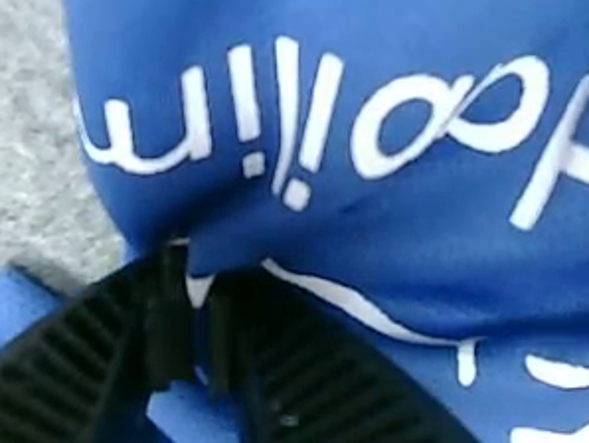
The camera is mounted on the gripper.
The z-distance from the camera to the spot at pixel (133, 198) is 12 centimetres.
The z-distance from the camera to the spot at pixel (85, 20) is 10 centimetres.
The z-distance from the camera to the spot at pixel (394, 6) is 10 centimetres.
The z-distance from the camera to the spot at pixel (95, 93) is 11 centimetres.
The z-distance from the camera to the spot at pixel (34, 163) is 12 centimetres.
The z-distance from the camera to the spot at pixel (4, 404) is 10 centimetres.
